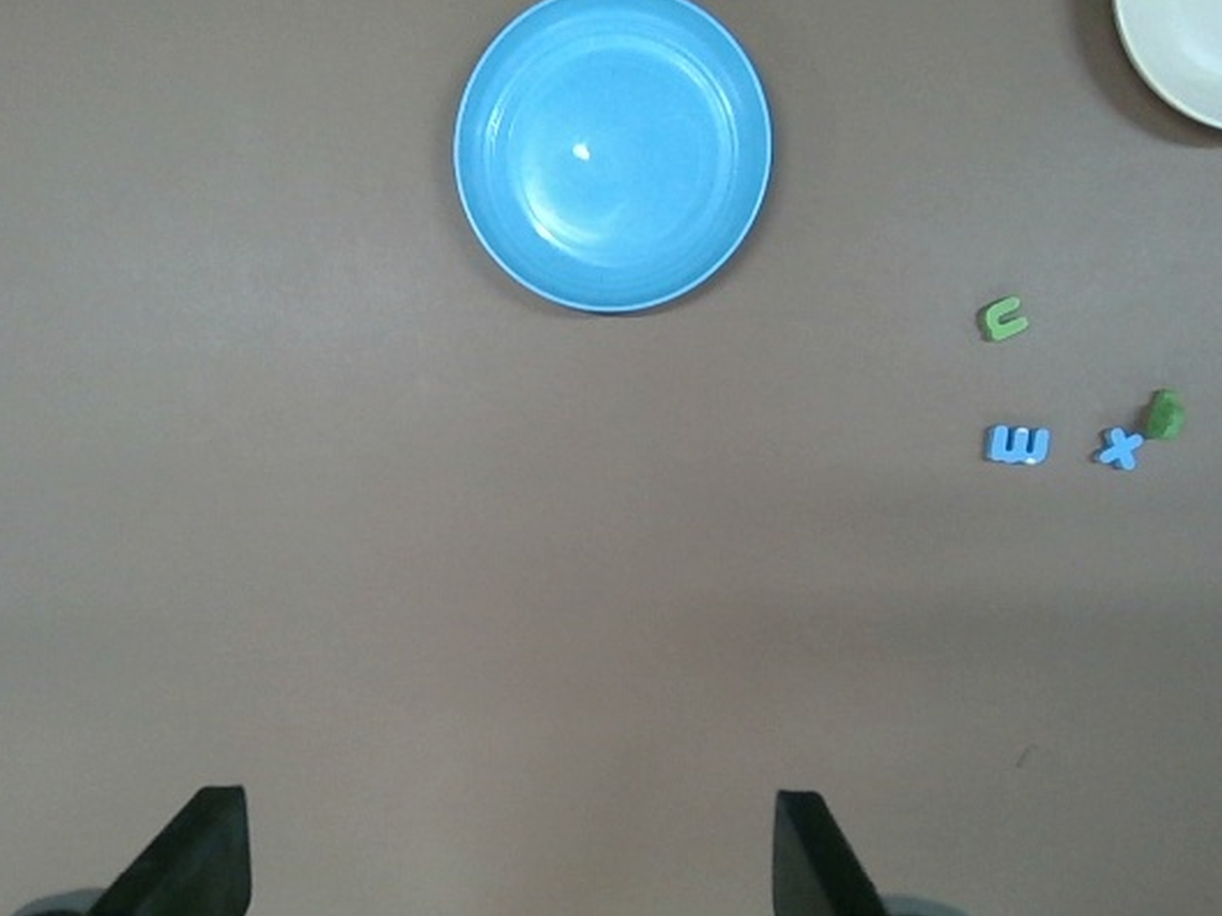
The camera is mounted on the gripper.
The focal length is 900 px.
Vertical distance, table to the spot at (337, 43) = 0 mm.
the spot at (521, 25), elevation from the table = 21 mm.
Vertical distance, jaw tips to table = 459 mm.
